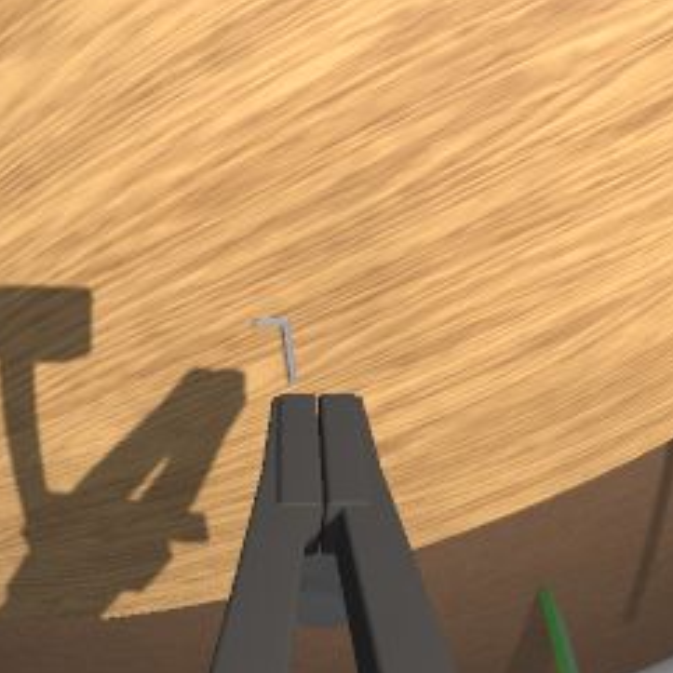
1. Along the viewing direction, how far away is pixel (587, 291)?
It's about 22.9cm away.
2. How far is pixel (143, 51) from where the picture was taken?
Estimated at 15.7cm.
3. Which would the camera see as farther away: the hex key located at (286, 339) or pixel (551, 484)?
Pixel (551, 484), by depth.
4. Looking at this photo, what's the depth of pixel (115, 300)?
21.5cm from the camera.
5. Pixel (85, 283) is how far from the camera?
Roughly 20.9cm from the viewpoint.
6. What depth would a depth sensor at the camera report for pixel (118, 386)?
Approximately 24.4cm.
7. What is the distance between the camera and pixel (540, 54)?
That's 16.7cm.
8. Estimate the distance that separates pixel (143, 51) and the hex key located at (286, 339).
12.1cm
